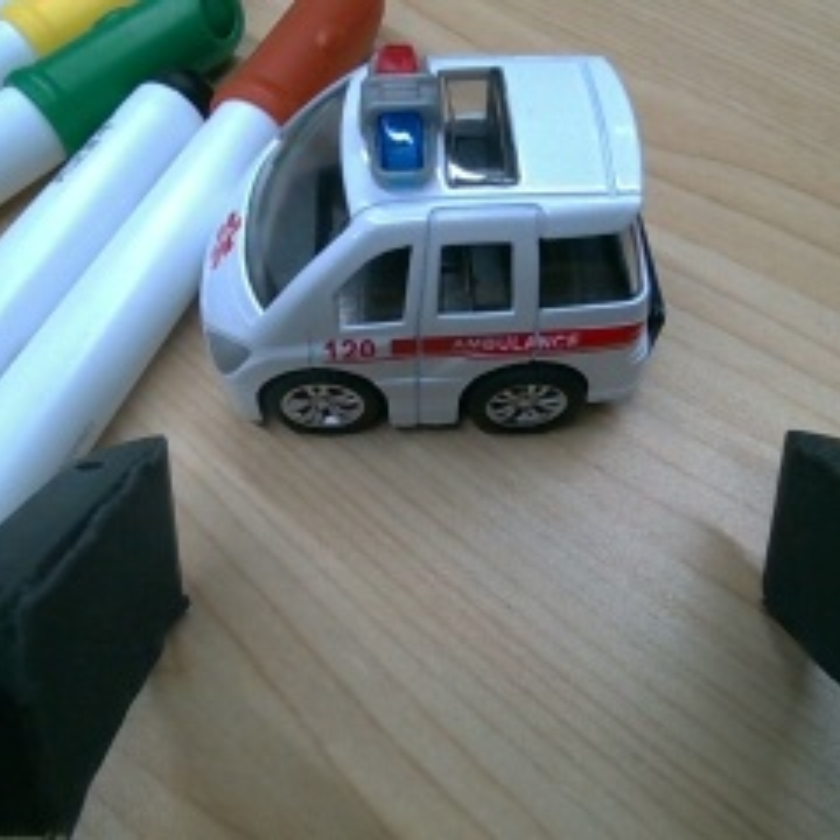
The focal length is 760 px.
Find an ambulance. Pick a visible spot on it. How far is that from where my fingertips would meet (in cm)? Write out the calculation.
Where the fingertips would meet: at (464, 464), depth ≈ 11.2 cm
Ambulance: at (435, 246), depth ≈ 8.7 cm
Ahead = object depth − fingertip depth = 8.7 − 11.2 = -2.5 cm
Right of the fingertips ≈ -0.5 cm
Down from the fingertips ≈ -2.6 cm
Straight-line distance = √(ahead² + right² + down²) = √((-2.5)² + (-0.5)² + (-2.6)²) = 3.6 cm
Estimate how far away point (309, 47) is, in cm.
13.4
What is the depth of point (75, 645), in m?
0.063
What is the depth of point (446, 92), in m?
0.091
